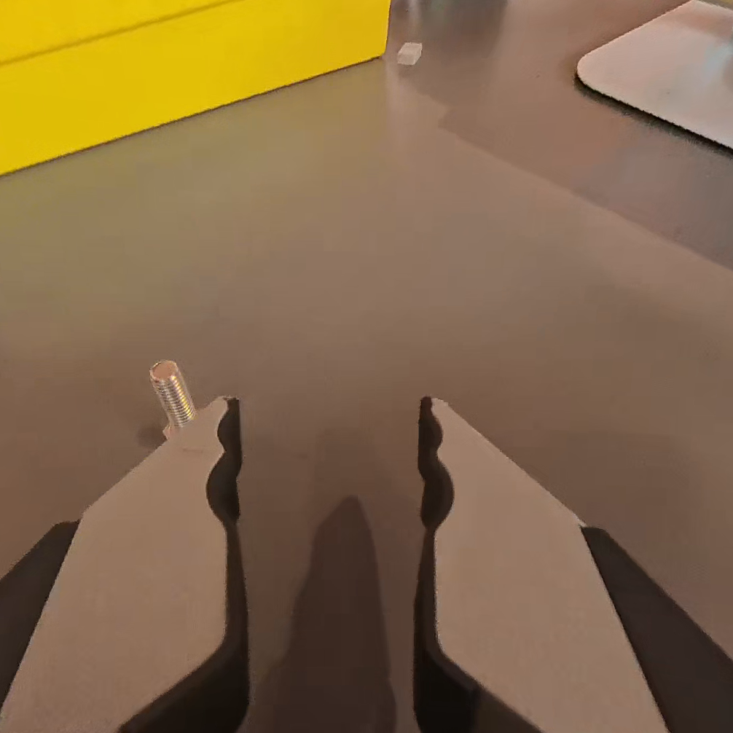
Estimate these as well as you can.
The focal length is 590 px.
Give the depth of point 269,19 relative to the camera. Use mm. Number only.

348

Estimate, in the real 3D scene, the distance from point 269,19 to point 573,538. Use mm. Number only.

344

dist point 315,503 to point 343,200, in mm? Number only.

169

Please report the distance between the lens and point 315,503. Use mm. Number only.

192

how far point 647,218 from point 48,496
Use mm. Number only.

277

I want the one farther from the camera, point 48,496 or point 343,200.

point 343,200

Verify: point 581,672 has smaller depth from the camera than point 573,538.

Yes

